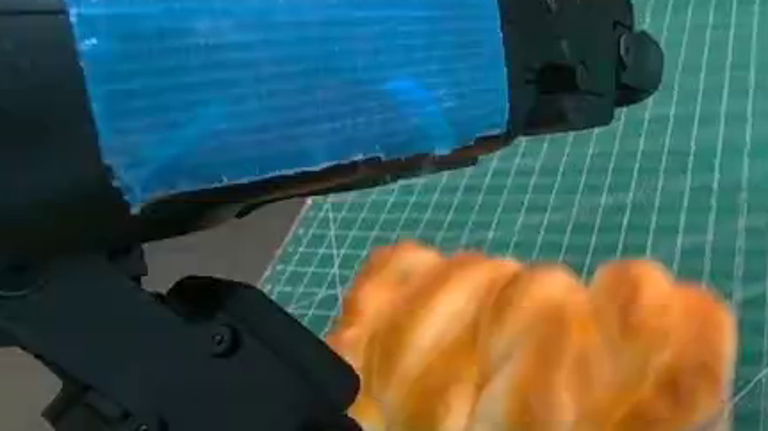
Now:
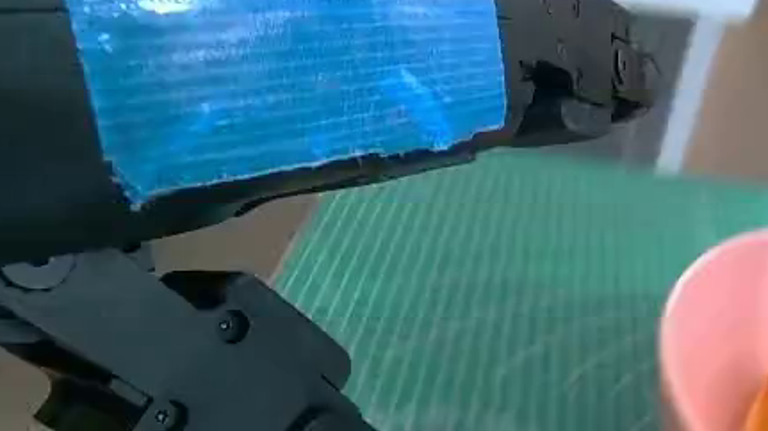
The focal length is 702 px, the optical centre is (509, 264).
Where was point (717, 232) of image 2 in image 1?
out of view
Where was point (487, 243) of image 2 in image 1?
[602, 158]
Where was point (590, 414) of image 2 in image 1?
out of view
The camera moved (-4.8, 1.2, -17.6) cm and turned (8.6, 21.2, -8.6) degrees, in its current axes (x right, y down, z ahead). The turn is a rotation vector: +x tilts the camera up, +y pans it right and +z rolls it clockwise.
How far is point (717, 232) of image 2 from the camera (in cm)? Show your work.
Same point in image 1: out of view, so can't triangulate
Depth ≈ 47.8 cm
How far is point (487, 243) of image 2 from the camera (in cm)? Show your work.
Same point in image 1: (602, 158)
Lens distortion: small
Without the rotation = (602, 158) rotated by (-8.6, -21.2, 8.6) degrees = (346, 259)
Parallax in x = 346 - 487 = -141 px
Pixels from centre = 346 - 509 = -163 px
Depth = (focal length * move right - pixels from centre * move ahead) / parallax = (702 * (-4.8) - (-163) * (-17.6)) / (-141) = (-3369.6 - 2868.8) / (-141) = -6238.4 / (-141) = 44.2 cm
